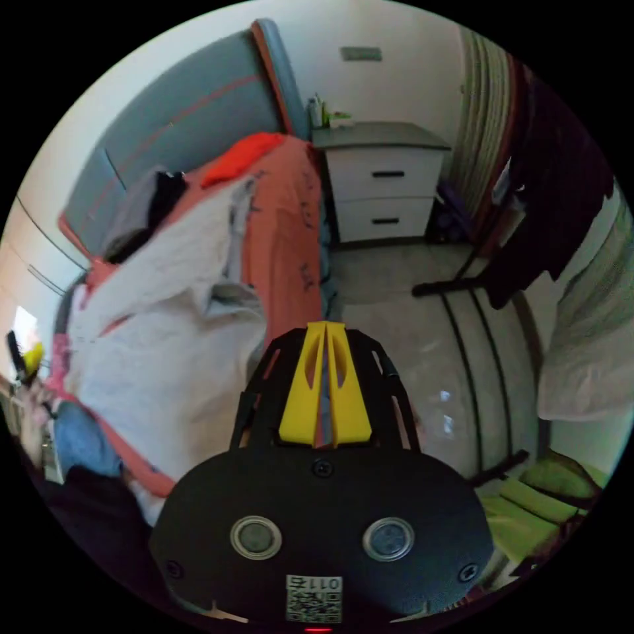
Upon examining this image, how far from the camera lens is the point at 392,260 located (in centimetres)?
87.5

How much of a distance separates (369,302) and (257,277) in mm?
654

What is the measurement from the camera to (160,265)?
29.6cm

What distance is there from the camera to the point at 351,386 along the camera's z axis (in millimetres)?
76

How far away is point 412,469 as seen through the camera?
42 millimetres

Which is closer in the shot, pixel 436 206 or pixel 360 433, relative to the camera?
pixel 360 433

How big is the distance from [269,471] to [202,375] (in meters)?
0.179

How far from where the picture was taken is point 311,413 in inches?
2.59

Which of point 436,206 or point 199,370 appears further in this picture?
point 436,206

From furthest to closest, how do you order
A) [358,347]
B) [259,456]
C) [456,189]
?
[456,189] > [358,347] > [259,456]

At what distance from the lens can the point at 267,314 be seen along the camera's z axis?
0.233 meters

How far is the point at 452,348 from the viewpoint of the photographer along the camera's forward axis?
26.19 inches

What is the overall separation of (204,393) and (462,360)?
0.861 meters

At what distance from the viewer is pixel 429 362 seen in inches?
26.35

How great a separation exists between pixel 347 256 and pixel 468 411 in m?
0.917

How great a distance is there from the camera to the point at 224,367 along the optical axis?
7.04 inches

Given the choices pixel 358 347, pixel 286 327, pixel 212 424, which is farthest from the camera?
pixel 286 327

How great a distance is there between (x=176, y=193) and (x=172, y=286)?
1.699 ft

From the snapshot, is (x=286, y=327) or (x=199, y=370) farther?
(x=286, y=327)

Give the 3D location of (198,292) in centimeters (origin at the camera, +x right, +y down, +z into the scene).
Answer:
(-13.1, -3.5, 17.7)

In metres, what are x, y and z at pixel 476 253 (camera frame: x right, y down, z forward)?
(0.584, -0.265, 0.517)

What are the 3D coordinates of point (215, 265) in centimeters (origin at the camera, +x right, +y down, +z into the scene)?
(-14.8, -8.5, 23.6)

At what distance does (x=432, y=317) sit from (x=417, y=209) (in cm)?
48.0
